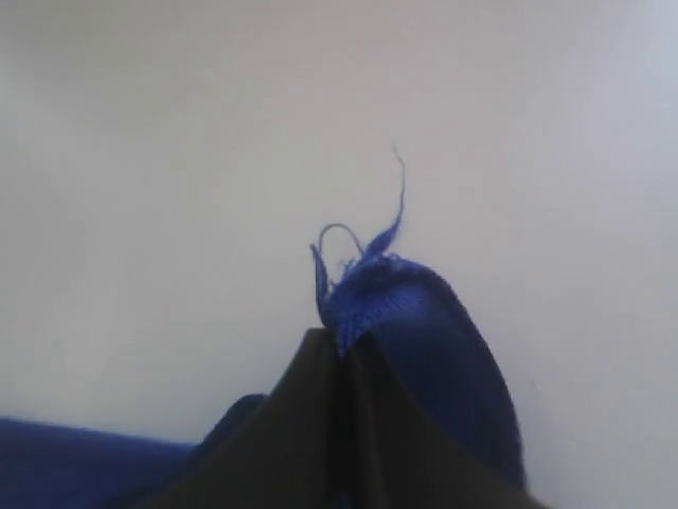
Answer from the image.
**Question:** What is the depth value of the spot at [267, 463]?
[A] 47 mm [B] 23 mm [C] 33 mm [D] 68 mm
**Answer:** [D]

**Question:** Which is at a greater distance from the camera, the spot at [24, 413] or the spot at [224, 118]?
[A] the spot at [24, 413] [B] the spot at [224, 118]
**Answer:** [B]

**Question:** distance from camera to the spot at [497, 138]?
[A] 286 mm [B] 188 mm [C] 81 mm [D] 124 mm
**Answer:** [A]

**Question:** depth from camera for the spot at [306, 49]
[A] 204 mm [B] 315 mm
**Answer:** [B]

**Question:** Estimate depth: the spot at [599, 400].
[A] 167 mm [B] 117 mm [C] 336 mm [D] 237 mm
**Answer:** [D]

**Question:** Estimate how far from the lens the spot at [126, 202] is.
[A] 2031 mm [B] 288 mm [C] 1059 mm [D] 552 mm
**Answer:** [B]

